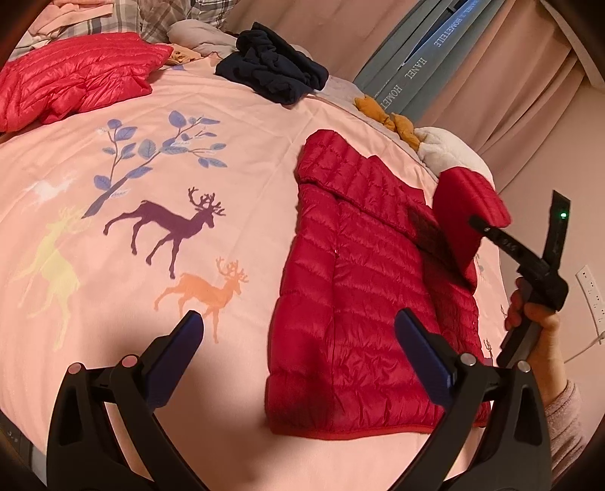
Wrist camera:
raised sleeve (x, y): (469, 204)
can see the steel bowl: Nope
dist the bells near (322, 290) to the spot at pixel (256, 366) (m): No bells visible
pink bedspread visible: Yep
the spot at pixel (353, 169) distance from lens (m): 0.384
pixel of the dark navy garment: (272, 71)
